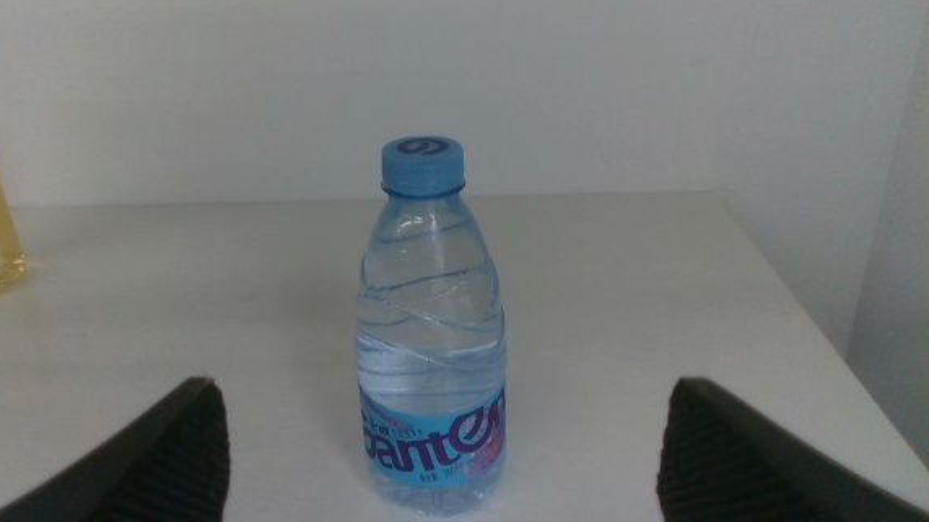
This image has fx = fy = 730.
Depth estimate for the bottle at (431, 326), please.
274 millimeters
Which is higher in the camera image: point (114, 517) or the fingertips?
the fingertips
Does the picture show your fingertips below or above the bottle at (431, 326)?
below
